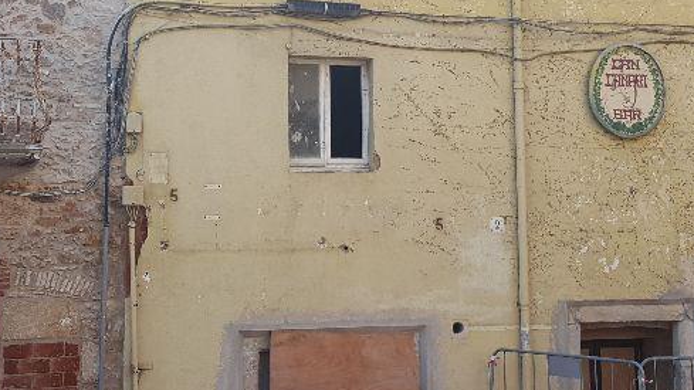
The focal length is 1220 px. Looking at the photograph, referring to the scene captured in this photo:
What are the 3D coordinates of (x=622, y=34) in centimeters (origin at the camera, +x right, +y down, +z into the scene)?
(310, -181, 1370)

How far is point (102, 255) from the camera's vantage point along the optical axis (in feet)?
39.1

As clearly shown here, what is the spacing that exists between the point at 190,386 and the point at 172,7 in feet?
12.3

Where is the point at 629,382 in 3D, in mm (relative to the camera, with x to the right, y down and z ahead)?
(3254, 2151, 14205)

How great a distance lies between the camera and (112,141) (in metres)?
12.0

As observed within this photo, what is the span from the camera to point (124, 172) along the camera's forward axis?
39.3ft

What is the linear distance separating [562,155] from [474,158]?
105 centimetres

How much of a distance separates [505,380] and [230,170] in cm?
371

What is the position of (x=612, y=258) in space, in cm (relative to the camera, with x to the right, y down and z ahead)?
(294, 70, 1358)

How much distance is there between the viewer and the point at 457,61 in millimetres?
13095

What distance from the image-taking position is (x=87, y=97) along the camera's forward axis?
12.0 meters

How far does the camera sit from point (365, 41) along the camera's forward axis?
12.8 metres

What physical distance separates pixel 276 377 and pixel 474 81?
3.78m

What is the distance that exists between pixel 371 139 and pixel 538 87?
6.57 ft

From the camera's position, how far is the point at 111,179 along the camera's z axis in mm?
11993

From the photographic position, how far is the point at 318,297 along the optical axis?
12616 millimetres

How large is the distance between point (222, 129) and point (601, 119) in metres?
4.23

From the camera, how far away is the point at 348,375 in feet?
41.1
